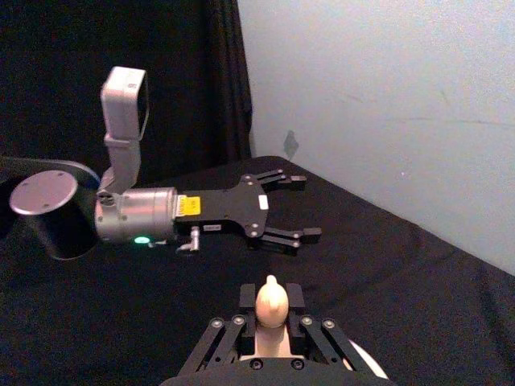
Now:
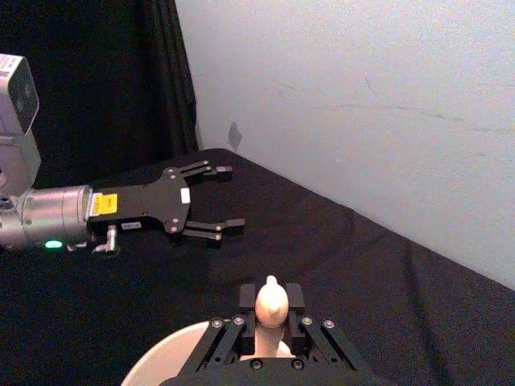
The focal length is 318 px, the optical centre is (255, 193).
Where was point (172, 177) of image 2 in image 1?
[250, 183]
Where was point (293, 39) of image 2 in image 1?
[362, 51]
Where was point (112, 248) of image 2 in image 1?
[196, 247]
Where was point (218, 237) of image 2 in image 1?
[296, 245]
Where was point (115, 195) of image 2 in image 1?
[198, 198]
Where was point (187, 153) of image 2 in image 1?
[240, 159]
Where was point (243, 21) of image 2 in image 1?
[309, 33]
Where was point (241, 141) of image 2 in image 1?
[297, 150]
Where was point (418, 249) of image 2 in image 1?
[491, 270]
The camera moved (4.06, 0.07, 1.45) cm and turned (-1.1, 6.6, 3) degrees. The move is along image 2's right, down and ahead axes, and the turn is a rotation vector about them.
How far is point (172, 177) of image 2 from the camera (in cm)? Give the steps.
Same point in image 1: (250, 183)
Lens distortion: small
Corrected for the turn = (250, 183) rotated by (1.1, -6.6, -3) degrees = (212, 178)
Disparity in x = 212 - 172 = 40 px
Pixels from centre = 212 - 255 = -43 px
Depth = (focal length * move right - pixels from centre * move ahead) / disparity = (318 * 4.06 - (-43) * 1.45) / 40 = (1291.08 - (-62.35)) / 40 = 1353.43 / 40 = 33.8 cm
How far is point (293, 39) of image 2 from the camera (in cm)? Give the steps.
Same point in image 1: (362, 51)
Lens distortion: small
Corrected for the turn = (362, 51) rotated by (1.1, -6.6, -3) degrees = (316, 44)
Disparity in x = 316 - 293 = 23 px
Pixels from centre = 316 - 255 = 61 px
Depth = (focal length * move right - pixels from centre * move ahead) / disparity = (318 * 4.06 - 61 * 1.45) / 23 = (1291.08 - 88.45) / 23 = 1202.63 / 23 = 52.3 cm
